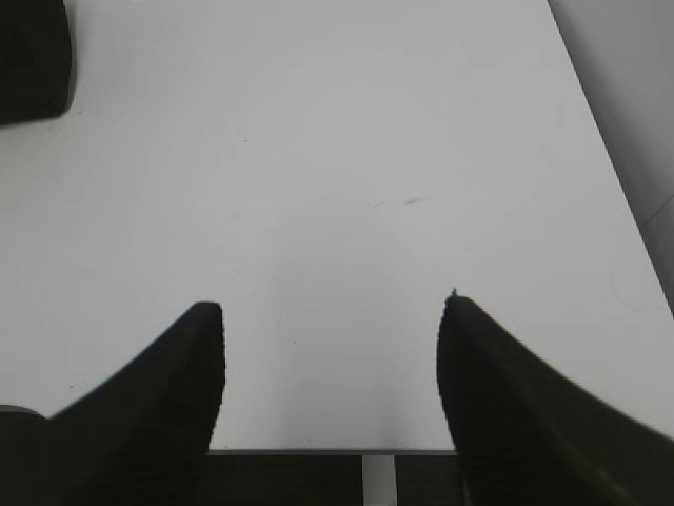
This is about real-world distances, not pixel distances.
Between point (574, 355) and point (123, 191), how far is it? Use a full sentence. The estimated distance from point (574, 355) to point (123, 191) is 11.3 inches.
Tell me how far into the scene the spot located at (33, 53) sits, measured from the camera. Use a full sentence. Along the camera's viewing axis, the spot located at (33, 53) is 13.1 inches out.
Please give distance of the spot located at (33, 53) from point (594, 20). Use a full sentence. Point (594, 20) lies at a distance from the spot located at (33, 53) of about 17.2 inches.
Is point (626, 202) or point (152, 397) the nearer one? Use a full sentence. Between point (626, 202) and point (152, 397), the lens is nearest to point (152, 397).
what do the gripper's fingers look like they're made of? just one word plastic
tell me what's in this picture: two dark gripper fingers reach over a mostly bare white surface with a few small marks on it, and part of a black object shows in the top left corner.
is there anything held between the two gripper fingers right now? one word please no
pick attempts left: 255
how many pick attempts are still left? there are 255 pick attempts left.
